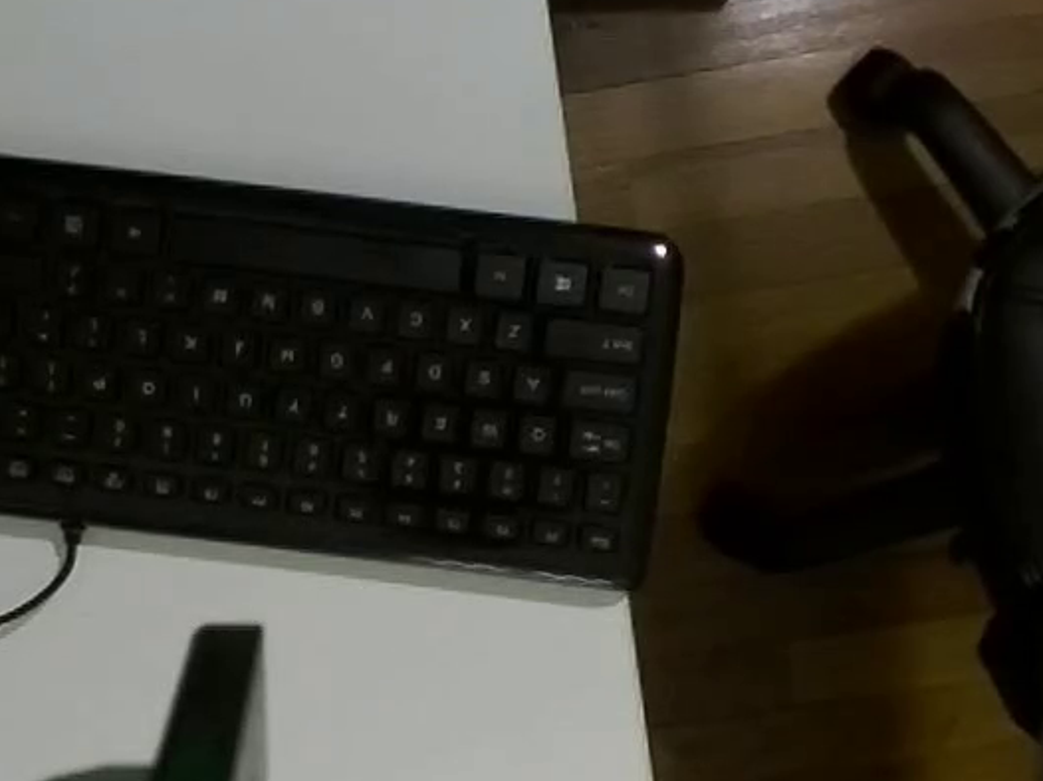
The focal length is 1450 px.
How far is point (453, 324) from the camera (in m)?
0.538
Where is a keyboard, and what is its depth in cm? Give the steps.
Location: (119, 349)
Endpoints: (67, 518), (109, 168)
Span in the image = sqrt((109 - 67)^2 + (518 - 168)^2) = 353 px
Physical span: about 13.3 cm
Distance = focal length * physical span / span in the image = 1450 * 13.3 / 353 = 54.6 cm
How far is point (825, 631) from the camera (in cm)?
126.1
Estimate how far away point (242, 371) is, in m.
0.549
